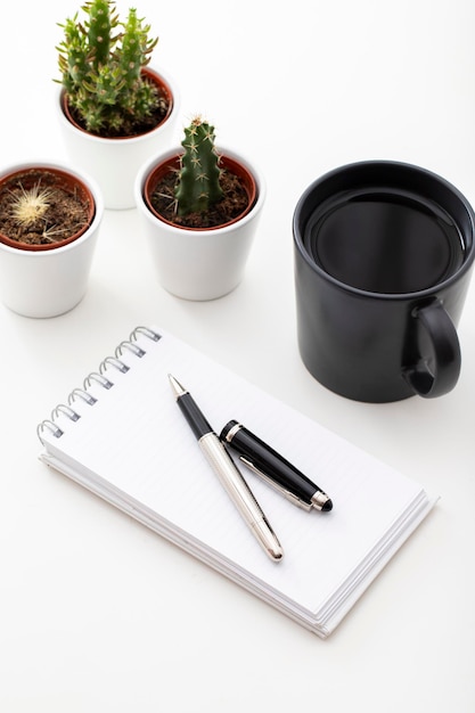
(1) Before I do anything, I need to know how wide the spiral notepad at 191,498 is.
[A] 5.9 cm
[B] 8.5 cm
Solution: B
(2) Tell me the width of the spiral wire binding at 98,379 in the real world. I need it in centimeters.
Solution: 1.1 cm
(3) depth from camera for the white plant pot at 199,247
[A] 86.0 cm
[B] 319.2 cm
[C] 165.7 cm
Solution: A
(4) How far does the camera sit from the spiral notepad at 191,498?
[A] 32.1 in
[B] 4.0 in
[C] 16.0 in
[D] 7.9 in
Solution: A
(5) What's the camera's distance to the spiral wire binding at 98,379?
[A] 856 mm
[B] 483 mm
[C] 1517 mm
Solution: A
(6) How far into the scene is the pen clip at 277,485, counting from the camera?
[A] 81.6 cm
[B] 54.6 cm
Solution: A
